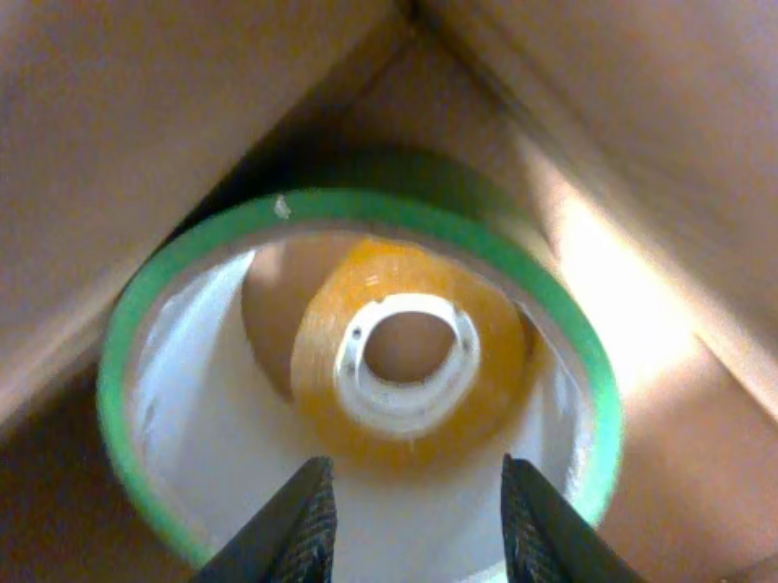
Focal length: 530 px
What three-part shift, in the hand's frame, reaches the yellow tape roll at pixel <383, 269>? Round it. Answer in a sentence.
Reaching the yellow tape roll at pixel <383, 269> means the fingers travel 1 cm to the left, 2 cm up and 5 cm forward.
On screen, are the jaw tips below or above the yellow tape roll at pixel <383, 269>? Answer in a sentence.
In the image, the jaw tips are below the yellow tape roll at pixel <383, 269>.
